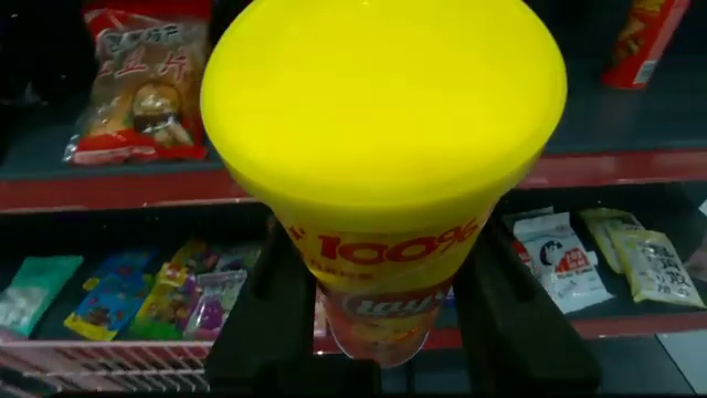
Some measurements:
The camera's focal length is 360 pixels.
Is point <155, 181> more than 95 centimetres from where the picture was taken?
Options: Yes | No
No
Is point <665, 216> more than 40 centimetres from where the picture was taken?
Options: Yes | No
Yes
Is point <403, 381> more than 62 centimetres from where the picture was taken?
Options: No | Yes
Yes
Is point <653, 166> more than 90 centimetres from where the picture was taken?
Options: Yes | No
No
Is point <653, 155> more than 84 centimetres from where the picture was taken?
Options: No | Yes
No
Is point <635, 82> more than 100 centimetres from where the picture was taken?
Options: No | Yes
No
